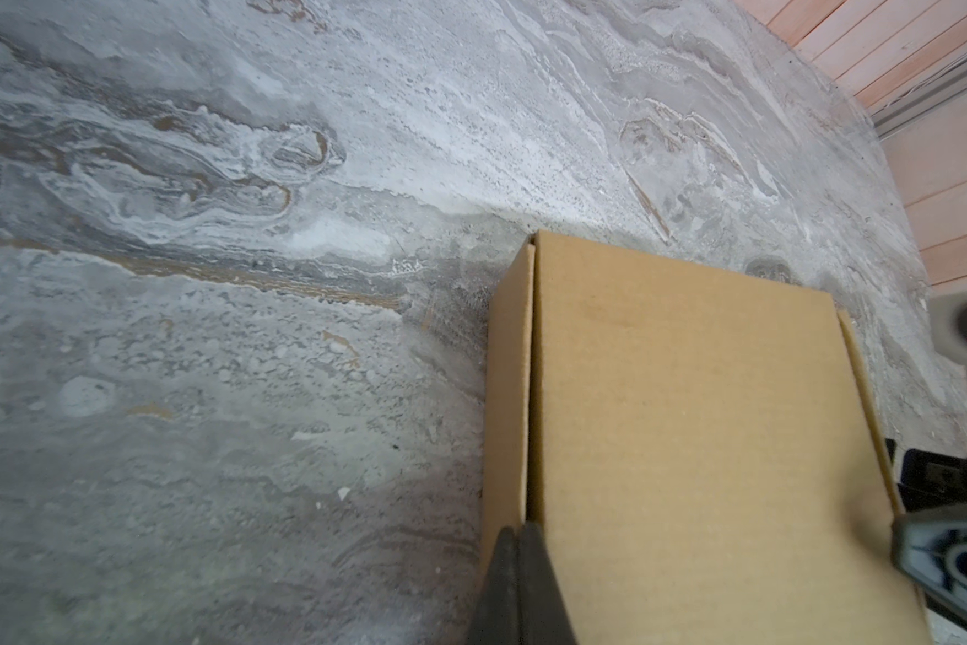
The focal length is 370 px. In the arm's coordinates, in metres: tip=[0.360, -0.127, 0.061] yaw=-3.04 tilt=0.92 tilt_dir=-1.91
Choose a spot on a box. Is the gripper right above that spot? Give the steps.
Box: at (685, 444)
Going straight down, the gripper lands at: (456, 520)
Offset right in the image ≈ 0.056 m
Offset up in the image ≈ 0.023 m
Image right, in the arm's axes = (cos(yaw), sin(yaw)) = (cos(-3.04), sin(-3.04)) = (-0.995, -0.101)
Image up, in the arm's axes = (-sin(yaw), cos(yaw)) = (0.101, -0.995)
Move = offset right × image right + offset up × image up = 0.056 × (-0.995, -0.101) + 0.023 × (0.101, -0.995) = (-0.053, -0.029) m
Target = tip + move = (0.360, -0.127) + (-0.053, -0.029) = (0.307, -0.156) m
Distance to move = √((-0.053)² + (-0.029)²) = 0.060 m
Lined up (within 0.02 m)? 0.060 ≥ 0.02, so no
